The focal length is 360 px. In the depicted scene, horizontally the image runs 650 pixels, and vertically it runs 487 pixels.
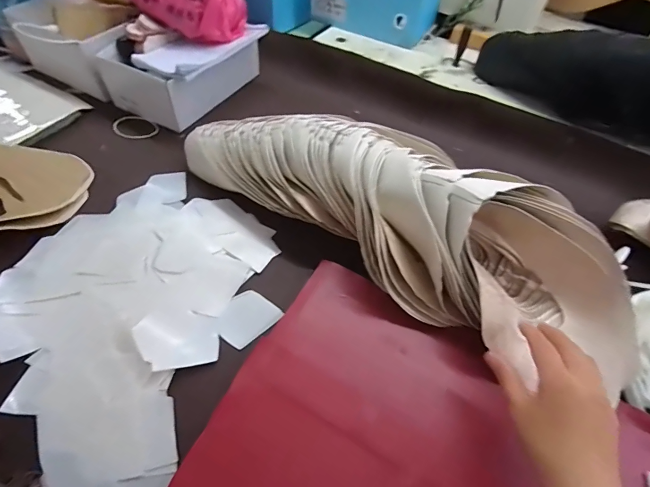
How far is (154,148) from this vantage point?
64.2 centimetres

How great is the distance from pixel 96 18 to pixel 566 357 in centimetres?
85.1

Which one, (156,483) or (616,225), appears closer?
(156,483)

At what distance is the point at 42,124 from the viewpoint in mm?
614

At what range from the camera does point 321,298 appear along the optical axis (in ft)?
1.391

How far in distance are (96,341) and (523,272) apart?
19.94 inches

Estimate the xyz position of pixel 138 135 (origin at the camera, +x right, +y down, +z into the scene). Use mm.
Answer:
(-324, -188, 638)

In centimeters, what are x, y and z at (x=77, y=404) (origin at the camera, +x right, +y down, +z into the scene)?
(-24.4, 15.9, 36.0)

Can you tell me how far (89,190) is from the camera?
54.9cm

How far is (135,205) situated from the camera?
521mm

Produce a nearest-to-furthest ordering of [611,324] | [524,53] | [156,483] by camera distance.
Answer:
[156,483]
[611,324]
[524,53]

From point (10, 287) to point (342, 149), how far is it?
0.417m

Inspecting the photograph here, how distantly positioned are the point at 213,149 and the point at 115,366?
0.306 metres

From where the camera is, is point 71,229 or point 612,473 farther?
point 71,229

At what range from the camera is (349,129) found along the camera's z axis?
46.8 centimetres

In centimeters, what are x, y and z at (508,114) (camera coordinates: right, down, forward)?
(32.3, -22.8, 64.2)

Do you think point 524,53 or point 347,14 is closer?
point 524,53

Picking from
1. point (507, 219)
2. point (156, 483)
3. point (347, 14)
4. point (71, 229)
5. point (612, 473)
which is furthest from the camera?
point (347, 14)

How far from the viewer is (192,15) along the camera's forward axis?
60.5 centimetres

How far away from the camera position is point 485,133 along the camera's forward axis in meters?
0.677

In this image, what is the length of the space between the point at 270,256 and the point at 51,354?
26.1cm

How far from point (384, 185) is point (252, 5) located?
574 millimetres

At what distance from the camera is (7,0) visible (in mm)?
698
